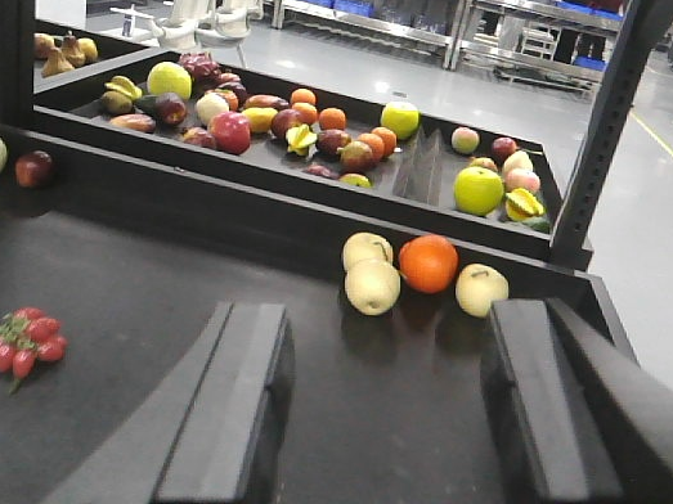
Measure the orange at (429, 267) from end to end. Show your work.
True size ~ 9.5 cm
Opposite edges: (429, 234), (429, 293)
Size in pixels = 293 - 234 = 59 px
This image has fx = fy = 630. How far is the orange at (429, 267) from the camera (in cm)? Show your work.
Distance from the camera = focal length * true size / size in pixels = 630 * 9.5 / 59 = 101.4 cm
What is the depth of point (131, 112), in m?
1.497
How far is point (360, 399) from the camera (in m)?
0.760
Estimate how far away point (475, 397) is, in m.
0.810
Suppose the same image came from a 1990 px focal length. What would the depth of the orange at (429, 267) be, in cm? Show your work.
Distance from the camera = focal length * true size / size in pixels = 1990 * 9.5 / 59 = 320.4 cm
